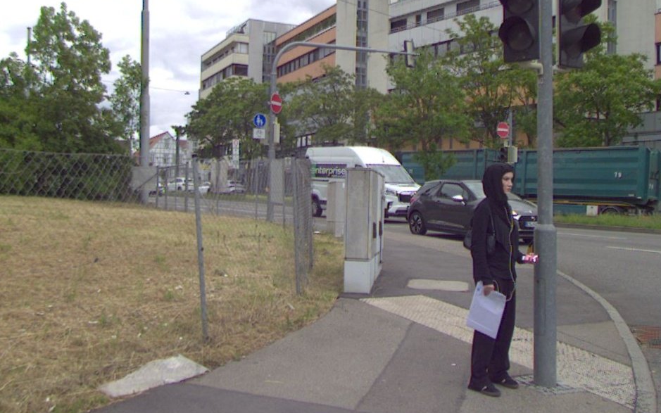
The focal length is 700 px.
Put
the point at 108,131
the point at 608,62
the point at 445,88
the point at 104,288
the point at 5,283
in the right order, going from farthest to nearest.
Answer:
the point at 608,62
the point at 445,88
the point at 108,131
the point at 104,288
the point at 5,283

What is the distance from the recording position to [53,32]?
2499cm

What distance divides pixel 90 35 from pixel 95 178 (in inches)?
215

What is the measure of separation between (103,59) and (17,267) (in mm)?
20033

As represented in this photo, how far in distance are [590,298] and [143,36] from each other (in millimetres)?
21776

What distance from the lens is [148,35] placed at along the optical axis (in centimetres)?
2624

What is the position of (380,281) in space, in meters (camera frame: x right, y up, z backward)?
(0.60, -0.90, -8.82)

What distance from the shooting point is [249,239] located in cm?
1172

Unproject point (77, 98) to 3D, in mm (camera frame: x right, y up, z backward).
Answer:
(-8896, 3648, -23719)

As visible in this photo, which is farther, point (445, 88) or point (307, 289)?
point (445, 88)

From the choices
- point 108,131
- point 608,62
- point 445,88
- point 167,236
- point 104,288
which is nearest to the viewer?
point 104,288

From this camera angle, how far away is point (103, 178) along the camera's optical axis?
24.8m

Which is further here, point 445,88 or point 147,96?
point 445,88

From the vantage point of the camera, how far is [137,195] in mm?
26297

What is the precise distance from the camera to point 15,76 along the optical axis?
24.1 m

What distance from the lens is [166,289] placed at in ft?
23.2

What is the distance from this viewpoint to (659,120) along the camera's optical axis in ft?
171

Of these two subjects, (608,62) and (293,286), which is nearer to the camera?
(293,286)

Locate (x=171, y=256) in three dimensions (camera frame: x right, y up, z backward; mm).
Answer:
(-2139, -635, -9177)

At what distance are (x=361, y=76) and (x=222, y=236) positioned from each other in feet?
226

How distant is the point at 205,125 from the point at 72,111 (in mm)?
55614

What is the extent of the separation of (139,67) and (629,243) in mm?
18086

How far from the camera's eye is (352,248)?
27.2ft
